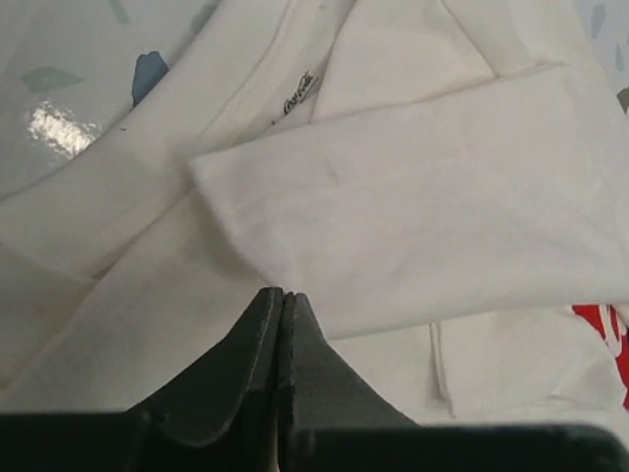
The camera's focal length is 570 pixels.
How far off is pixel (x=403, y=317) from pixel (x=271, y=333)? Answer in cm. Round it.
About 11 centimeters.
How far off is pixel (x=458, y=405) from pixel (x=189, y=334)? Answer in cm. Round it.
About 13 centimeters.
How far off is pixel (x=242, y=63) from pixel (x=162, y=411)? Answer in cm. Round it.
About 13 centimeters.
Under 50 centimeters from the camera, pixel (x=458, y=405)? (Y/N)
Y.
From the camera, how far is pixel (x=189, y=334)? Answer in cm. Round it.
About 18 centimeters.
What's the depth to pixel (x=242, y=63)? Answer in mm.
About 176 millimeters.
